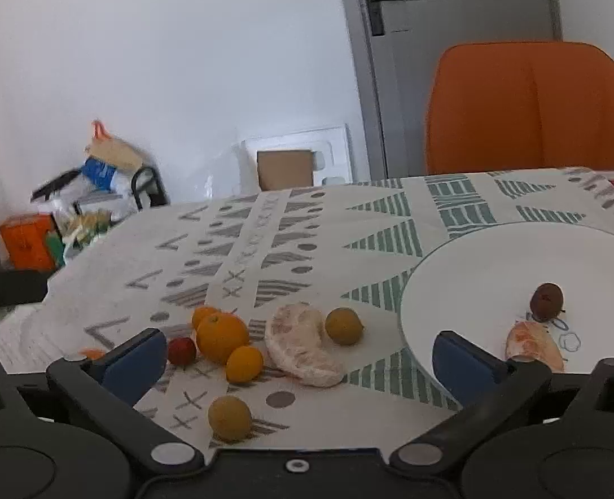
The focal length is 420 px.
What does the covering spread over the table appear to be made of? Printed fabric
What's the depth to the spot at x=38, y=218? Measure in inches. about 81.8 in
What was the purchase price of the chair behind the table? The purchase price of the chair cannot be determined from the photo.
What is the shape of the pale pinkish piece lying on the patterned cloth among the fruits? It has a curved, crescent-like shape.
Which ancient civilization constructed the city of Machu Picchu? Machu Picchu was constructed by the Inca civilization.
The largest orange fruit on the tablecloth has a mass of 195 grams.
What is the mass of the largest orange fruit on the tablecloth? The largest orange fruit on the tablecloth has a mass of 195 grams.
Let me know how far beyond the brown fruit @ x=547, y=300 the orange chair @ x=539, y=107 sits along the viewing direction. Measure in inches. about 17.2 in
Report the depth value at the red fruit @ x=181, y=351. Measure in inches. about 11.8 in
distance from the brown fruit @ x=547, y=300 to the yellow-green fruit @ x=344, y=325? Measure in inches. about 5.7 in
